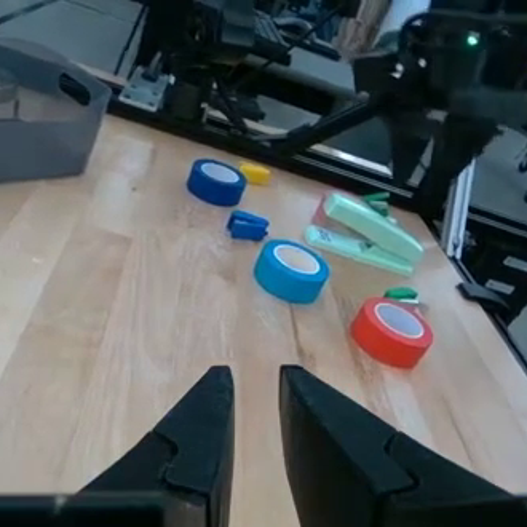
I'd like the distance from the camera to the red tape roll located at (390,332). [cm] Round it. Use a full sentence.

From where the picture was taken, the red tape roll located at (390,332) is about 40 cm away.

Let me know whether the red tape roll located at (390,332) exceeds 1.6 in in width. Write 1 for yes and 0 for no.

1

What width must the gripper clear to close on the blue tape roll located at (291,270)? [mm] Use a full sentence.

To grasp the blue tape roll located at (291,270), the gripper must open about 59 mm.

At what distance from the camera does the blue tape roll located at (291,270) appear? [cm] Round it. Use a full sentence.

The range from the camera to the blue tape roll located at (291,270) is 43 cm.

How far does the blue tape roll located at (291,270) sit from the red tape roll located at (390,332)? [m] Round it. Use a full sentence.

Taking depth into account, the red tape roll located at (390,332) and the blue tape roll located at (291,270) are 0.09 m apart.

